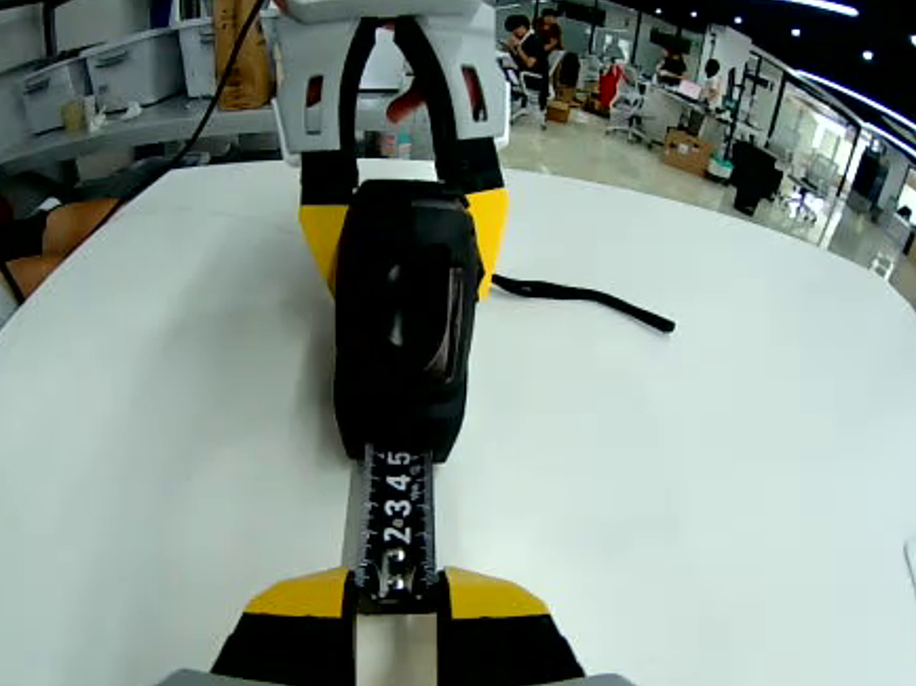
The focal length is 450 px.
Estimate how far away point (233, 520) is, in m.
0.140
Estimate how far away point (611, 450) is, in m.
0.169
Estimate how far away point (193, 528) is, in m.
0.136
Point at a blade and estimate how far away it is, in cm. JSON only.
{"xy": [397, 522], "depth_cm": 13.1}
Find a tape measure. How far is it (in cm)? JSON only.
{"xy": [397, 309], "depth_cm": 12.6}
